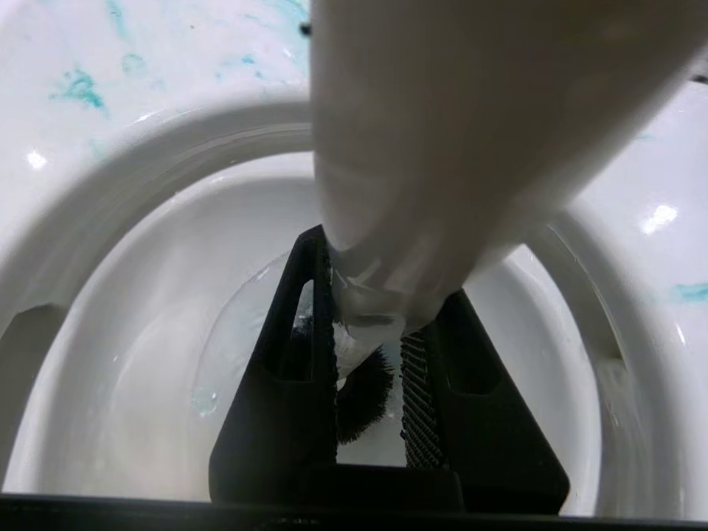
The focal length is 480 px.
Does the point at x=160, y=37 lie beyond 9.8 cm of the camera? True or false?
true
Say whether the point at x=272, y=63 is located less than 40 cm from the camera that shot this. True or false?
true
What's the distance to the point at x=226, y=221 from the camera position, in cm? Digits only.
26.9
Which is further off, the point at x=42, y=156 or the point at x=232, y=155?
point at x=232, y=155
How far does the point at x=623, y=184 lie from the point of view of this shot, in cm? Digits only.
17.4
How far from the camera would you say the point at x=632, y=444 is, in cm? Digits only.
20.3
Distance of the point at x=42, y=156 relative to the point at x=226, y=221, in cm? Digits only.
10.5
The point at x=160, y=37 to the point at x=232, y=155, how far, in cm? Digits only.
6.1
